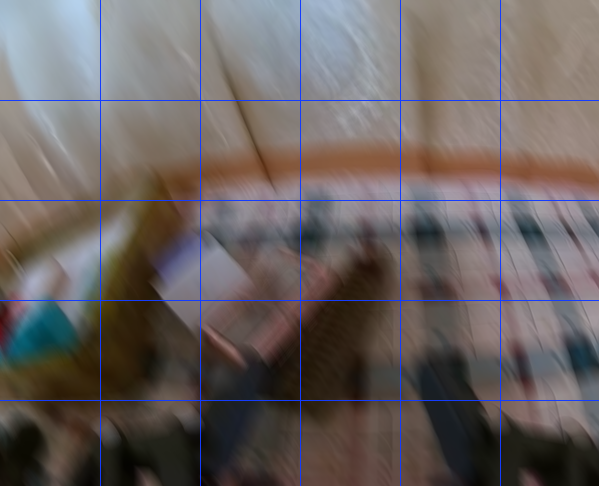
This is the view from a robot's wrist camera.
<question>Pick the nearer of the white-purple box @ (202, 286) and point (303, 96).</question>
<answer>the white-purple box @ (202, 286)</answer>
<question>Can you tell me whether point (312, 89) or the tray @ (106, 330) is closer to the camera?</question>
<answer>the tray @ (106, 330)</answer>
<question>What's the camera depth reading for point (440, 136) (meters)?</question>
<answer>0.228 metres</answer>
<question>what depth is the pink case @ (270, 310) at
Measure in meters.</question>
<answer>0.152 metres</answer>
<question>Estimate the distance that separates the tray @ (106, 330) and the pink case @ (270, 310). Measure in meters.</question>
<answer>0.093 metres</answer>
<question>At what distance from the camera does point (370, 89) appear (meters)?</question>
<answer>0.209 metres</answer>
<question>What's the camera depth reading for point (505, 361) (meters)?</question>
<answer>0.114 metres</answer>
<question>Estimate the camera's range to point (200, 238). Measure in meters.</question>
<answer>0.247 metres</answer>
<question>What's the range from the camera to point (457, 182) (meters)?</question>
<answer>0.233 metres</answer>
